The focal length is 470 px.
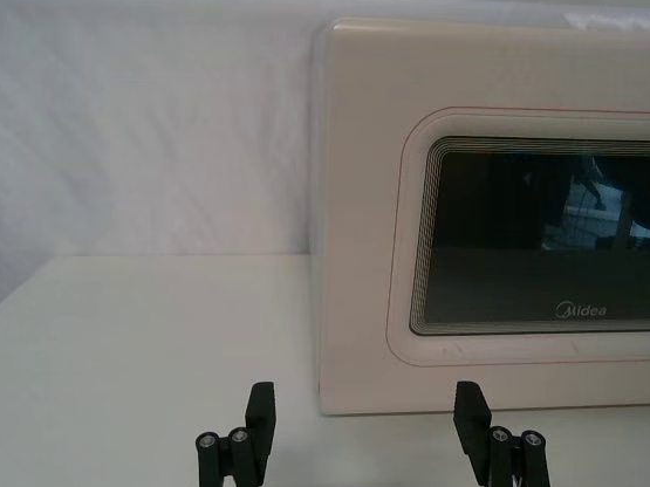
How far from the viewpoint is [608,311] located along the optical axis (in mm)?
294

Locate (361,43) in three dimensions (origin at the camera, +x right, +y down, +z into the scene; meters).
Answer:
(0.017, -0.092, 0.211)

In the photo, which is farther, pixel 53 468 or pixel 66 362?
pixel 66 362

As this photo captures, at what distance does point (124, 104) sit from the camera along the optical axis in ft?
1.616

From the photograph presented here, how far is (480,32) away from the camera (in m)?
0.212

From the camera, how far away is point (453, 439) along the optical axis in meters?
0.303

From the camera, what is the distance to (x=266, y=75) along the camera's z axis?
49.2cm

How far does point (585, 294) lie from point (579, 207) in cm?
6.1

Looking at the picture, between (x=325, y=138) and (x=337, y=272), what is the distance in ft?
0.246

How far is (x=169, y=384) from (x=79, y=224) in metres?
0.281

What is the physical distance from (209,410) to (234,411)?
0.061 feet

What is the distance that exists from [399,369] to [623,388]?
6.46 inches

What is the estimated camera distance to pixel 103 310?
1.478ft

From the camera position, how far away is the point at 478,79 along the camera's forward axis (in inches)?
8.67

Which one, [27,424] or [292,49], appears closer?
[27,424]

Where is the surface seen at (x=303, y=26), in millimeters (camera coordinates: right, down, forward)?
(-21, -223, 474)

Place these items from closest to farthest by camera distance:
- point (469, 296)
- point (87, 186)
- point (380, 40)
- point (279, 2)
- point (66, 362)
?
1. point (380, 40)
2. point (469, 296)
3. point (66, 362)
4. point (279, 2)
5. point (87, 186)

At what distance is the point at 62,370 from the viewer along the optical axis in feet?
1.212

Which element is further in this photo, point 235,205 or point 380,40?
point 235,205

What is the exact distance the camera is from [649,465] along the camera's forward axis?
0.284 meters

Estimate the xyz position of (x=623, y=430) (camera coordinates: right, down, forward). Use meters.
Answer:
(0.204, 0.128, 0.310)

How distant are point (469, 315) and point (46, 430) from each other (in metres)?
0.289

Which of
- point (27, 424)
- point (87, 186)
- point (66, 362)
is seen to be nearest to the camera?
point (27, 424)
